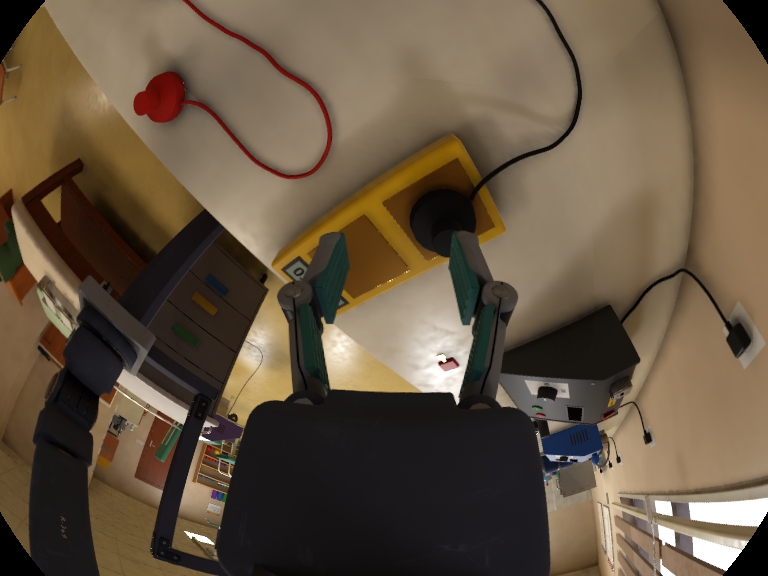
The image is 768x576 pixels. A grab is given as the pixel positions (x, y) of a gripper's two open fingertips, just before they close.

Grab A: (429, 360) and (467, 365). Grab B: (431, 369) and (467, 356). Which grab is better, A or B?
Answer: B

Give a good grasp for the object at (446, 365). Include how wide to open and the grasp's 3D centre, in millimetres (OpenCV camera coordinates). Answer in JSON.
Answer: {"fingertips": [[432, 365], [460, 355]], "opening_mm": 51, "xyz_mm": [101, 117, 413]}

